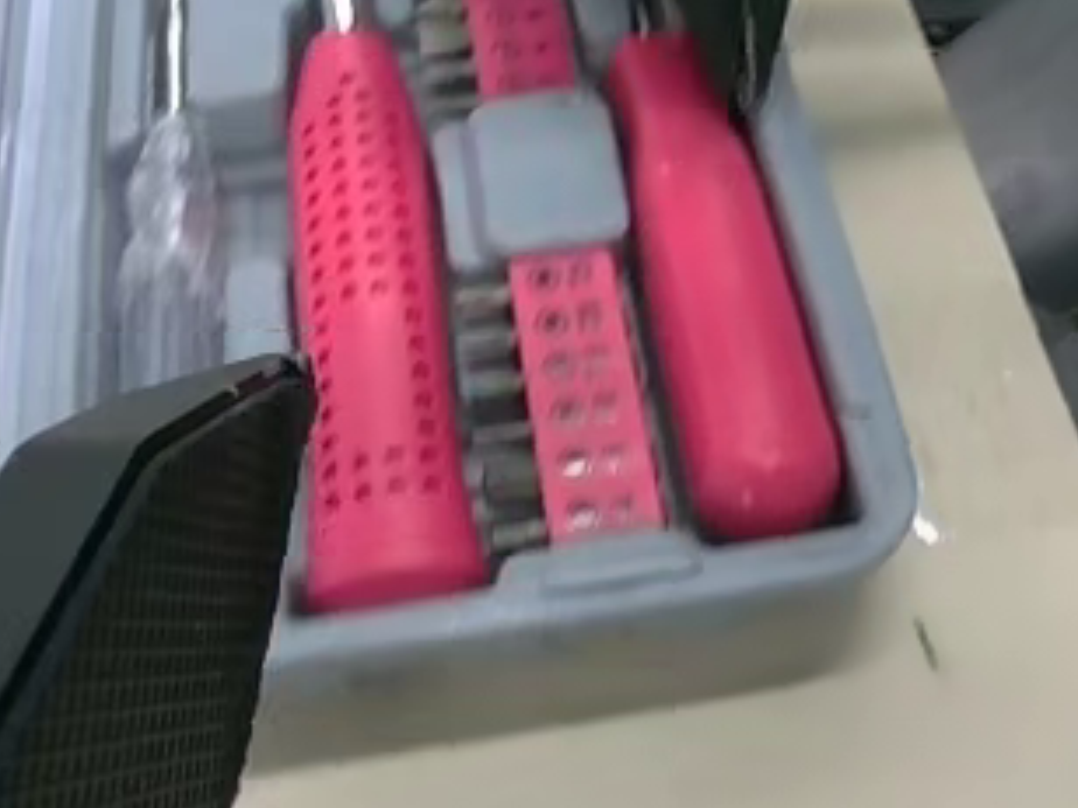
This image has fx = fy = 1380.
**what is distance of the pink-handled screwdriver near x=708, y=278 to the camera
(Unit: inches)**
About 8.1 inches.

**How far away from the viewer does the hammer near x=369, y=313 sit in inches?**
About 8.1 inches.

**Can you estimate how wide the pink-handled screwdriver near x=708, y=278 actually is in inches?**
About 0.9 inches.

